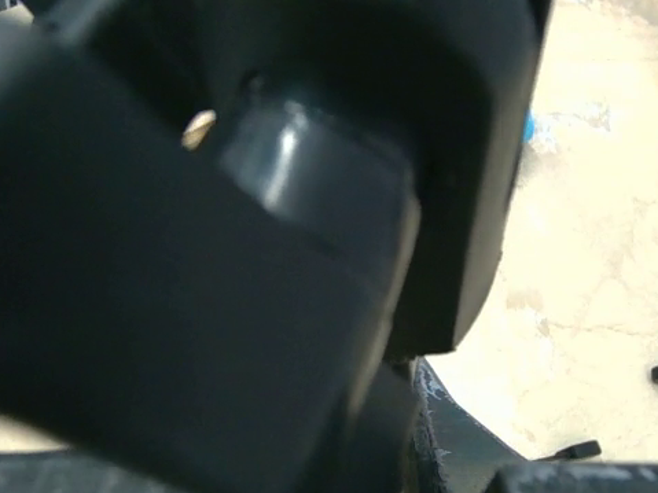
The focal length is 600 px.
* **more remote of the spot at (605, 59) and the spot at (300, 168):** spot at (605, 59)
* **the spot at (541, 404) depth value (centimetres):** 31.8
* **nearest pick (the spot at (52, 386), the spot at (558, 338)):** spot at (52, 386)
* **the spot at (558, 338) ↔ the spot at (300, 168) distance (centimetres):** 31.4
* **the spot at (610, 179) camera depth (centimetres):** 36.9
